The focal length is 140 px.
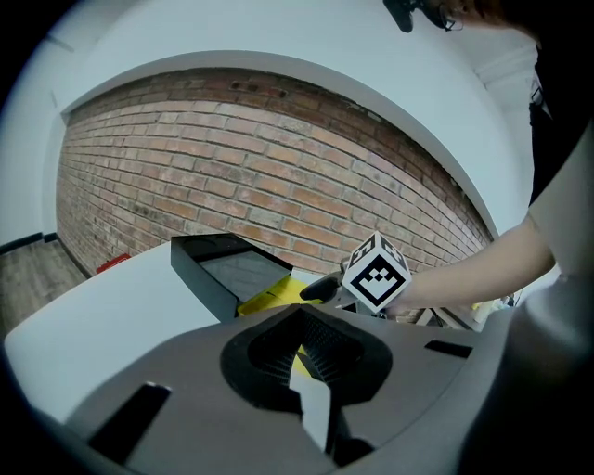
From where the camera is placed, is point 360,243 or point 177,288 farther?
point 360,243

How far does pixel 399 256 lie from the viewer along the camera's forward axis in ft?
0.536

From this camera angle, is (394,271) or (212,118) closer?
(394,271)

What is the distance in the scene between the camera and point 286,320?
86 mm

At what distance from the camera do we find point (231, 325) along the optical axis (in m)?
0.073

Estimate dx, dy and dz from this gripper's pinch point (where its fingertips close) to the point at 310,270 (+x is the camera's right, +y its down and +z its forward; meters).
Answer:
(0.041, 0.079, 0.434)

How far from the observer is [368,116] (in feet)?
1.390

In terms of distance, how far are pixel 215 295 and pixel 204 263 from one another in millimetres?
90

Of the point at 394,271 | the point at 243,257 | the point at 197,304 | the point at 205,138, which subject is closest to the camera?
the point at 394,271

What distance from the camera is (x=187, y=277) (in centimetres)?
24.6

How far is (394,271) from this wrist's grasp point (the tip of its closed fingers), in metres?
0.109

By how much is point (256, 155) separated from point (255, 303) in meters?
0.454

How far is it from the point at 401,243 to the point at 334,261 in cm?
34.1

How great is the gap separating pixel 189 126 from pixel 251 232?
1.599ft

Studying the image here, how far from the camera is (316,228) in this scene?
0.508 m

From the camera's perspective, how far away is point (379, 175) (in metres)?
0.486

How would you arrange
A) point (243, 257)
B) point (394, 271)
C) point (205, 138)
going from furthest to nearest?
1. point (205, 138)
2. point (243, 257)
3. point (394, 271)

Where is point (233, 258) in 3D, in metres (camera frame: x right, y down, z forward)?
(-0.161, 0.053, 0.328)

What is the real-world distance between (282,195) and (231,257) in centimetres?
26.7

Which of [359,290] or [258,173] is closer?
[359,290]

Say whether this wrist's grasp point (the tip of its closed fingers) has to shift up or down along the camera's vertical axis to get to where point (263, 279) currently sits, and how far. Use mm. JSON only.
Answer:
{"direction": "down", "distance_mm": 39}

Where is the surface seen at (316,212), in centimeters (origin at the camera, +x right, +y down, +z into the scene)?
(6.4, -8.7, 49.6)

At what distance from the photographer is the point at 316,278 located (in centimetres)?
51.6

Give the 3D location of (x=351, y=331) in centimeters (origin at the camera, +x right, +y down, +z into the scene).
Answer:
(2.9, 5.1, 6.5)

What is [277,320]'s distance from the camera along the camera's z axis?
0.265ft

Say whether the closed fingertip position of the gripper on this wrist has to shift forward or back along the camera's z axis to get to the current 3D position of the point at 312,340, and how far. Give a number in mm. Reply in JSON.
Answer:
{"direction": "back", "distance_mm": 24}

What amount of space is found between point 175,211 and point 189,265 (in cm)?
36.3
